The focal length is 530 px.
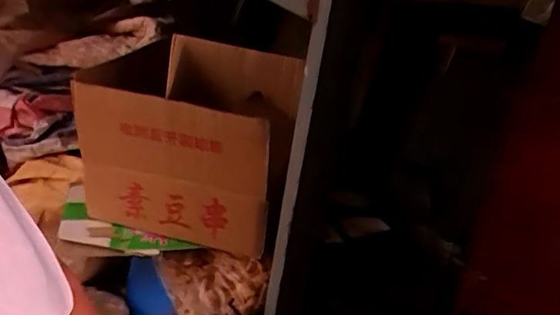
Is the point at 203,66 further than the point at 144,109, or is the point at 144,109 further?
the point at 203,66

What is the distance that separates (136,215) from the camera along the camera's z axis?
78.7 centimetres

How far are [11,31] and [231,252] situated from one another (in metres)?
0.68

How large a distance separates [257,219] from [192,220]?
9.8 cm

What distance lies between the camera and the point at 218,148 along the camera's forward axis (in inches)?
27.94

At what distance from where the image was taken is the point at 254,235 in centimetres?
75.3

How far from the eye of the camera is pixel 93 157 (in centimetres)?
76.2

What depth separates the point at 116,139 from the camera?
733 mm

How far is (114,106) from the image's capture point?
705 mm

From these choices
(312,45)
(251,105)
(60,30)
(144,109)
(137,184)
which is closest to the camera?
(312,45)

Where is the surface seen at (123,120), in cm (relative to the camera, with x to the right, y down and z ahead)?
(-21.1, -5.0, 71.1)

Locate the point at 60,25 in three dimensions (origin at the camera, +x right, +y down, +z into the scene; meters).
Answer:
(-0.470, -0.282, 1.132)

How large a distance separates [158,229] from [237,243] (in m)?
0.12

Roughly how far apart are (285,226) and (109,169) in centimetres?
27.3

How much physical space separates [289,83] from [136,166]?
0.991 feet

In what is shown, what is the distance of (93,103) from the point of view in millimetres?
715

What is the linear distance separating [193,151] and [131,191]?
0.406ft

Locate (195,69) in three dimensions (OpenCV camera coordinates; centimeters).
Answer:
(-15.8, -16.4, 99.1)

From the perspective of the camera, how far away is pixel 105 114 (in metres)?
0.72

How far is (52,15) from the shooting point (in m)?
1.14

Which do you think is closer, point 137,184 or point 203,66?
point 137,184

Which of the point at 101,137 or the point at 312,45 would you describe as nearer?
the point at 312,45

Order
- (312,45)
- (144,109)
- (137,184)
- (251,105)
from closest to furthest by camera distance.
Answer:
(312,45), (144,109), (137,184), (251,105)
